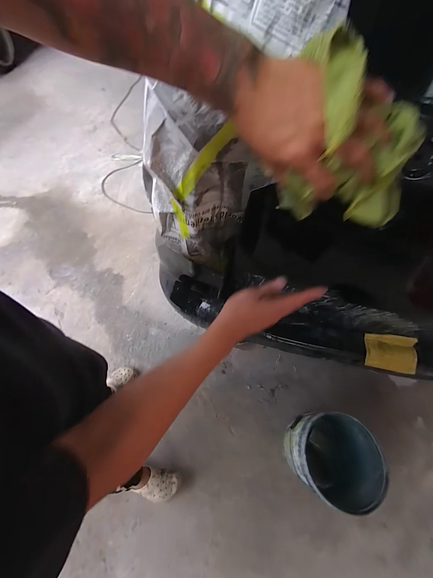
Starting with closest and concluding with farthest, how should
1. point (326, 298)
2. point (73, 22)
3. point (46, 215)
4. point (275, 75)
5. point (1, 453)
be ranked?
point (73, 22)
point (275, 75)
point (1, 453)
point (326, 298)
point (46, 215)

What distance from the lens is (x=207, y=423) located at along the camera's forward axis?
1157mm

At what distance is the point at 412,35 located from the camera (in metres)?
0.214

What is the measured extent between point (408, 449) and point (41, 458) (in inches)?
55.79

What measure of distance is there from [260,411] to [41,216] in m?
1.896

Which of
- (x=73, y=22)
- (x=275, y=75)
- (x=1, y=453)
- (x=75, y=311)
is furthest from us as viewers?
(x=75, y=311)

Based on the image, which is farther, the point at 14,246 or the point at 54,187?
the point at 54,187

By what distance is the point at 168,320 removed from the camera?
4.389 ft

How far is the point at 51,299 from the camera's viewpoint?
1.324m

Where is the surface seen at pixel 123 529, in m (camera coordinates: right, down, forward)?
(-0.372, 0.956, 0.928)

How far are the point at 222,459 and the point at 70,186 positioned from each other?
80.40 inches

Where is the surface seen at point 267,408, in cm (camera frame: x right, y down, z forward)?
(25.9, 60.3, 117.8)

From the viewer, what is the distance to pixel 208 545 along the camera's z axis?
88.3 centimetres

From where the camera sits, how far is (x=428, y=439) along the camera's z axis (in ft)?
3.435

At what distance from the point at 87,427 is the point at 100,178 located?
6.455 ft

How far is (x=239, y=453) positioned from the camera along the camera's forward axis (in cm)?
112.3

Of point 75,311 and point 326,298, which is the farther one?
point 75,311

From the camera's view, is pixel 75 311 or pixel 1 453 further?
pixel 75 311

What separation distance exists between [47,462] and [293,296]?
0.347 m

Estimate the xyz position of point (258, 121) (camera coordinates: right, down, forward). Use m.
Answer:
(0.038, -0.154, 0.215)

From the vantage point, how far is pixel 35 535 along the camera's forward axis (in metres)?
0.201

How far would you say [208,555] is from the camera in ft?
2.944

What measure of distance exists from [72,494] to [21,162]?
2.419 meters
